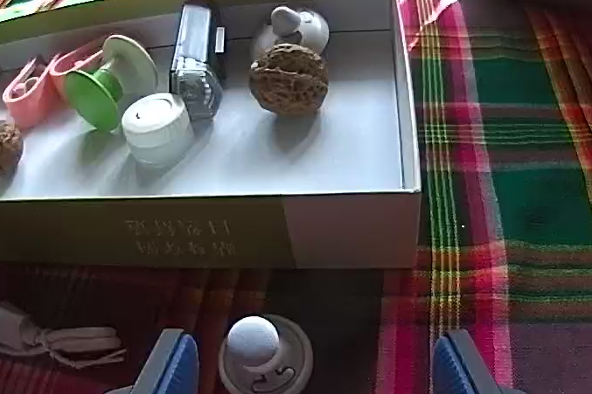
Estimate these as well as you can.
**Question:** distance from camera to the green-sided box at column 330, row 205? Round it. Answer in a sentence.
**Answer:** The camera is 15 cm from the green-sided box at column 330, row 205.

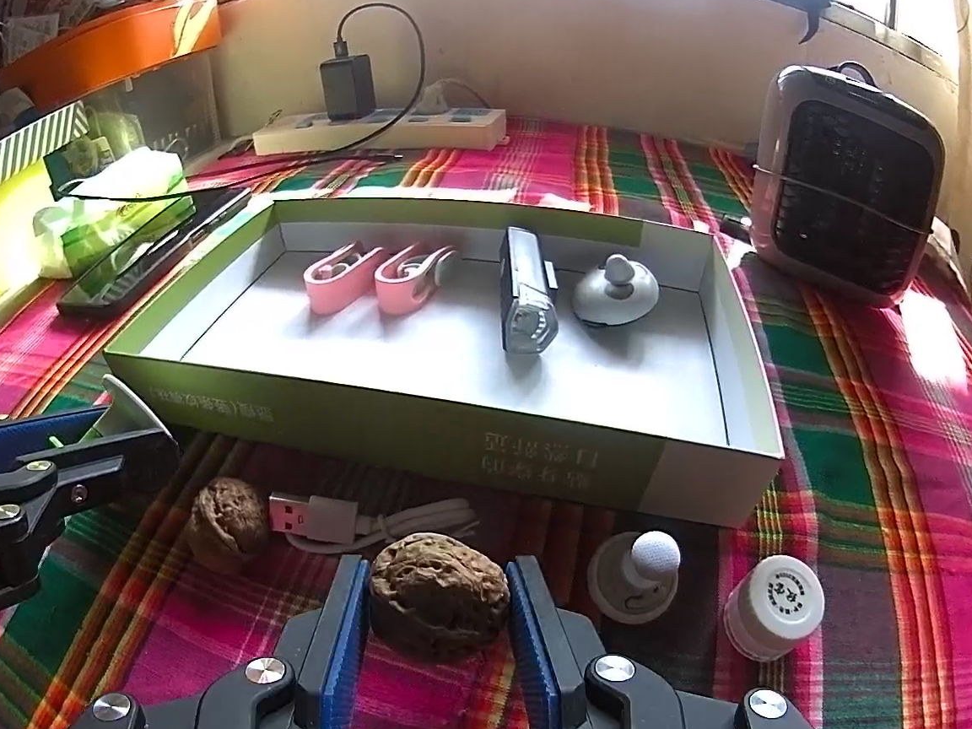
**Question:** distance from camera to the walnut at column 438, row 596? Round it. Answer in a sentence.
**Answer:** The camera is 10 cm from the walnut at column 438, row 596.

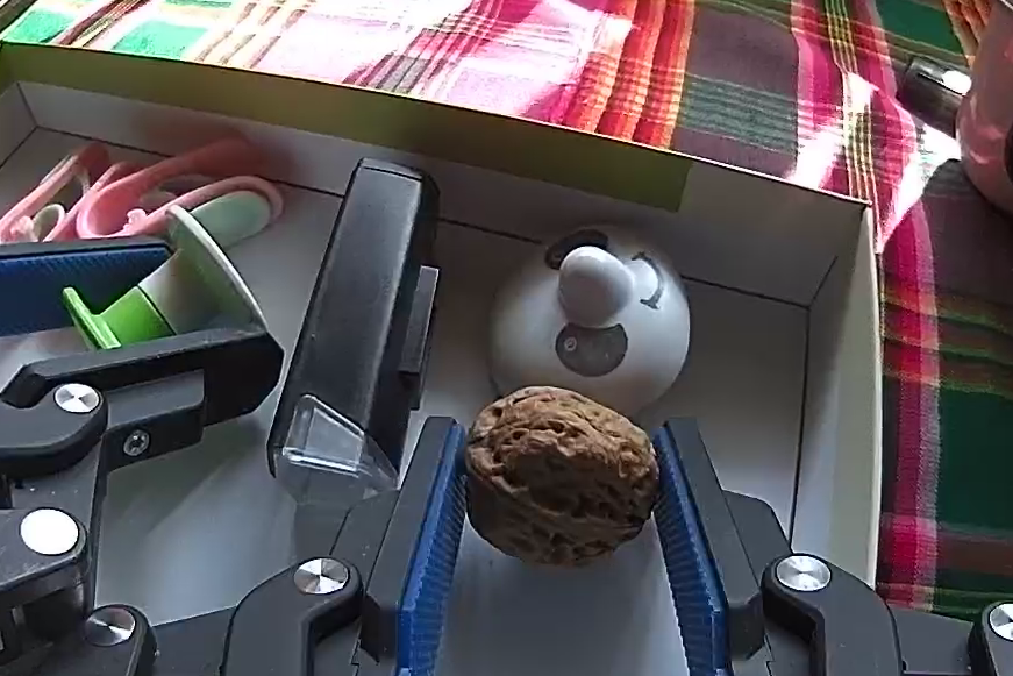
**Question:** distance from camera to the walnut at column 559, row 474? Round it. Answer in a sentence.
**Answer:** The camera is 10 cm from the walnut at column 559, row 474.

